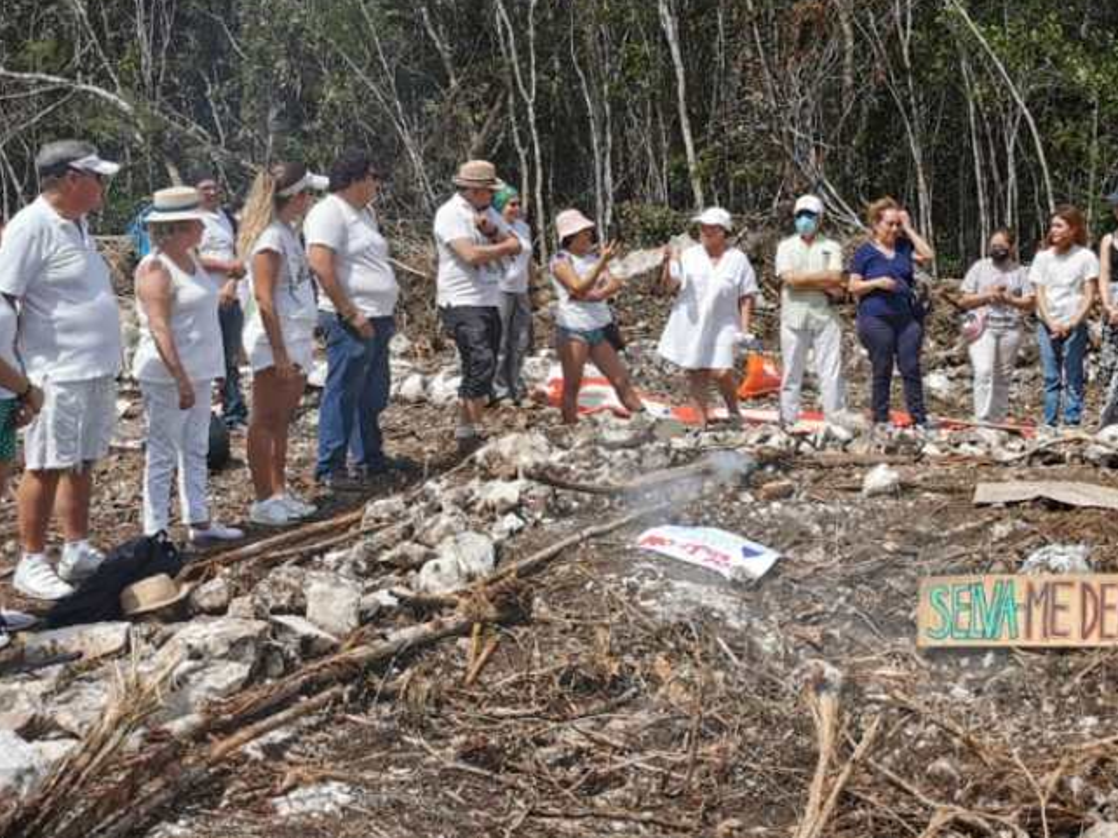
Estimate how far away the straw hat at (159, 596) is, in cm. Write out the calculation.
Endpoints: (121, 602), (190, 586)
Actual size ≈ 24.8 cm
Size in the image = sqrt((190 - 121)^2 + (602 - 586)^2) = 71 px
Focal length ≈ 1290 px
Distance = focal length * actual size / size in the image = 1290 * 24.8 / 71 = 450.6 cm
